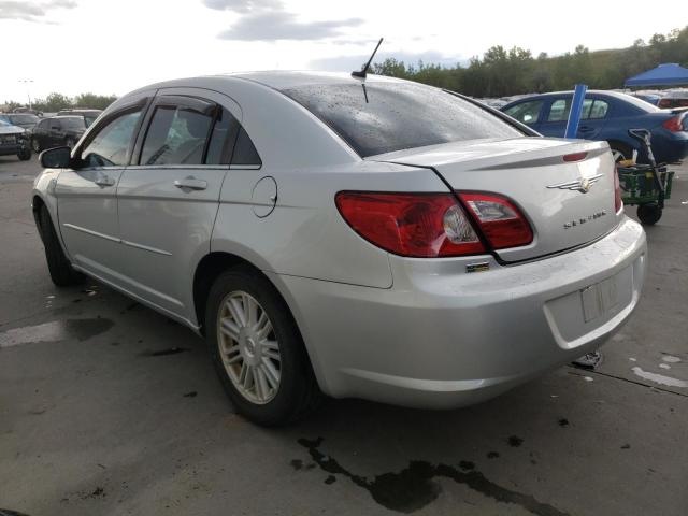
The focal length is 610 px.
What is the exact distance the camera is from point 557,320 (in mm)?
2166

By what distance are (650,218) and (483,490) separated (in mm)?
5657

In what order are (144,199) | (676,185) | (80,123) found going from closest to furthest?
(144,199)
(676,185)
(80,123)

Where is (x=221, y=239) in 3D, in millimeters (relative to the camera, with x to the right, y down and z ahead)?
(-534, -82, 2646)

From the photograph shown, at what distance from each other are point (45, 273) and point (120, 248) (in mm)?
2448

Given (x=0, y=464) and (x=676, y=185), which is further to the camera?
(x=676, y=185)

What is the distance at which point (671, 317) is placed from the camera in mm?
3973

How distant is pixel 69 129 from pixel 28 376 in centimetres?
1937

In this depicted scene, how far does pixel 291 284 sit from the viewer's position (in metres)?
2.33

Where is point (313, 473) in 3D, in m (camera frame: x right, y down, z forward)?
(-0.12, 0.86, 2.42)

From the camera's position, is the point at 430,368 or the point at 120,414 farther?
the point at 120,414

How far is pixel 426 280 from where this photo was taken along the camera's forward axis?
79.6 inches

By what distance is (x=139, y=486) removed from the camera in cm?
237

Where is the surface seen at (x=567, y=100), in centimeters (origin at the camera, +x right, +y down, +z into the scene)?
(365, -258, 991)

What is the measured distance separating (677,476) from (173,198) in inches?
98.6

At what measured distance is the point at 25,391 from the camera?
3.23 m

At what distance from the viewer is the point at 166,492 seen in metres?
2.33

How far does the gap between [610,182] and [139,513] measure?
235cm

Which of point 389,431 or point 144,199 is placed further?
point 144,199

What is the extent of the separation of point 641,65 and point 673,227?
255 ft

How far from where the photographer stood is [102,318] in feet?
14.1

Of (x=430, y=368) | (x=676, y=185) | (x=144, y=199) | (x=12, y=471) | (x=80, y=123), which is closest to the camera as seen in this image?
(x=430, y=368)

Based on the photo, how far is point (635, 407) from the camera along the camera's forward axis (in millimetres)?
2830
